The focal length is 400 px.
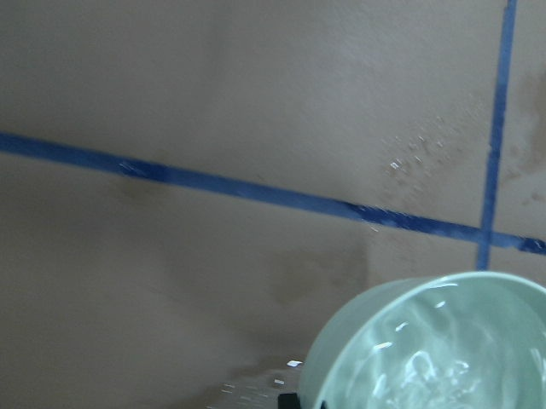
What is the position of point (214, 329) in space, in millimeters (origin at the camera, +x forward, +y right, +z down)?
(227, -34, 70)

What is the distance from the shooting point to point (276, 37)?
236 millimetres

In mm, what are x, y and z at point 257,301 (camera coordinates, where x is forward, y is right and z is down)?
(233, -10, 55)

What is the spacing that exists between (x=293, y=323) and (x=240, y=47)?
0.166 meters

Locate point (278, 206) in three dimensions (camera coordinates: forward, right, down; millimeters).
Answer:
(236, 3, 0)

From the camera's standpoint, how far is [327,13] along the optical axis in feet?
0.799

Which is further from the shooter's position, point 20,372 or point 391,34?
point 391,34

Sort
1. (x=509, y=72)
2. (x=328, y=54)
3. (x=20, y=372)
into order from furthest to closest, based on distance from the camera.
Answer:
(x=509, y=72) → (x=328, y=54) → (x=20, y=372)

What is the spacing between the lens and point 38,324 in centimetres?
20.6

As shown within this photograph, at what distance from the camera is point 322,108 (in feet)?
0.796

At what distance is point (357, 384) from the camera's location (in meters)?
0.178

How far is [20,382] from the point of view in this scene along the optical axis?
20.4 cm

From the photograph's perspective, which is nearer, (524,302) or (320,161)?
(524,302)

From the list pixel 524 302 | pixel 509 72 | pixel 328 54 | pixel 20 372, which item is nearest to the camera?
pixel 524 302

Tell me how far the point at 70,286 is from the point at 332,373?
0.471 feet

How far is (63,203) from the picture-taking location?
0.688 ft

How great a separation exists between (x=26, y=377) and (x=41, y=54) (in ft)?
0.555

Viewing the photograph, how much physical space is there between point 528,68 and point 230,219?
0.768ft

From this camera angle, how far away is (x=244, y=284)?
23.1cm

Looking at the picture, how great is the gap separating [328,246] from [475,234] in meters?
0.105

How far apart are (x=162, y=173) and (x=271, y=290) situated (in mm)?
93

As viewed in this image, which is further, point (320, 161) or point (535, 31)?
point (535, 31)

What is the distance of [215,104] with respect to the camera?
22.8cm
